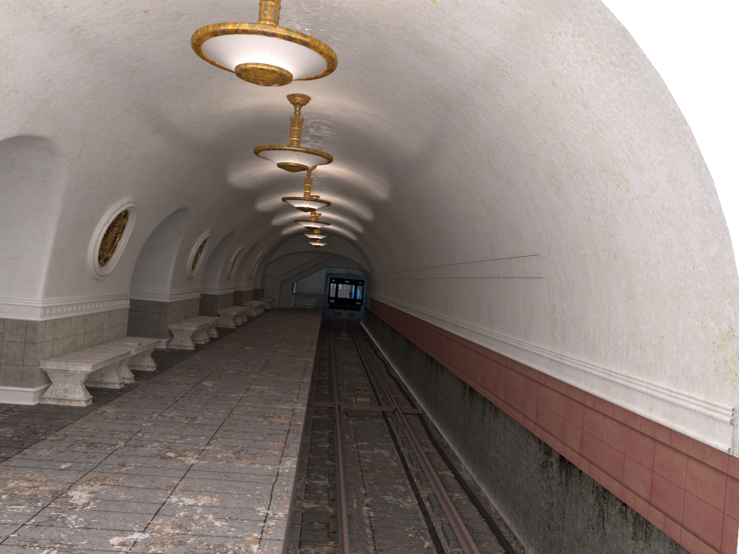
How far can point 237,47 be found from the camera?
4158mm

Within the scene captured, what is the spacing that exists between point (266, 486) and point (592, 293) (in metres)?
3.15

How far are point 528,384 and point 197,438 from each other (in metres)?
3.59

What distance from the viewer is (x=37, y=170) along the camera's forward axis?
22.3ft

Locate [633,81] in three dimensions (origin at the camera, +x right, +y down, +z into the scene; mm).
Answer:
(1507, -1115, 3656)

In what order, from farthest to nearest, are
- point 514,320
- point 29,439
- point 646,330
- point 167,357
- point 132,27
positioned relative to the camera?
point 167,357, point 514,320, point 29,439, point 132,27, point 646,330

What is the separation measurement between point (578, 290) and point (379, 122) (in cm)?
379

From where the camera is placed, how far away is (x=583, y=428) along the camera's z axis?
553 cm

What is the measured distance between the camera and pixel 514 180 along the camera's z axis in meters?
6.32

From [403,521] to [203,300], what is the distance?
42.5 feet

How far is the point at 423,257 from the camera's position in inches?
551

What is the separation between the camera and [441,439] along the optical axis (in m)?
11.8

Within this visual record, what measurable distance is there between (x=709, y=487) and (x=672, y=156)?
1.93 m

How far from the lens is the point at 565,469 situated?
610 centimetres

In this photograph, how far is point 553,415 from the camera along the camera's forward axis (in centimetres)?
627

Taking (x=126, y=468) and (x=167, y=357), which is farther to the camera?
(x=167, y=357)

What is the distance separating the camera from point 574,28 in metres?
3.77

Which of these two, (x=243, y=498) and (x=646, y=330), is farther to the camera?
(x=243, y=498)

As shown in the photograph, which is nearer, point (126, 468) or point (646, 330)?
point (646, 330)

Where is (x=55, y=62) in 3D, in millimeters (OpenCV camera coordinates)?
(-2539, -1738, 5182)

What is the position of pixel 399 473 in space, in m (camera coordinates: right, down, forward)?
(0.46, 3.02, 9.83)

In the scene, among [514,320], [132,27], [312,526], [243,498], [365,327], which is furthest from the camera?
[365,327]

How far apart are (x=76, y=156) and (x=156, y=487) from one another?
12.2 feet
